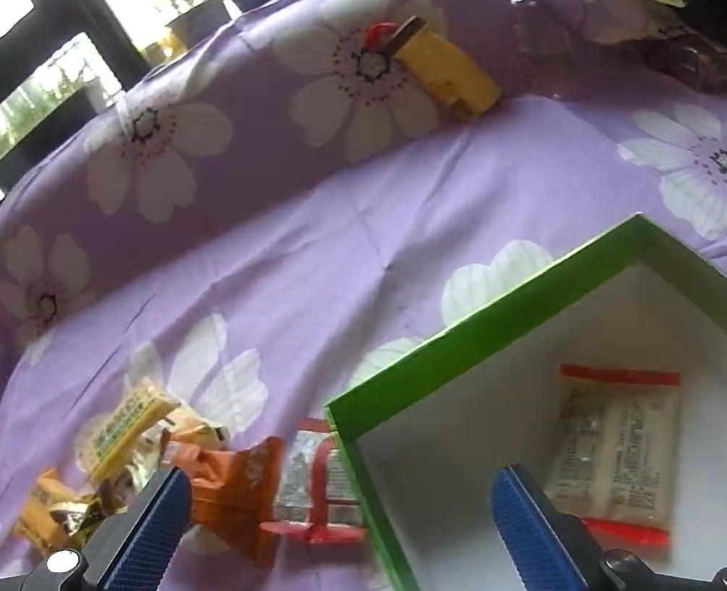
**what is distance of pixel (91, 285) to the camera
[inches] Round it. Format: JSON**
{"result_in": 23}

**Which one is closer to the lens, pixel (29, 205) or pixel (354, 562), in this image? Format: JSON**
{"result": "pixel (354, 562)"}

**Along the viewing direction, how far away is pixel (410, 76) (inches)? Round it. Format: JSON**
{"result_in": 20}

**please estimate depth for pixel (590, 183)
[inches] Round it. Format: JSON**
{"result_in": 13}

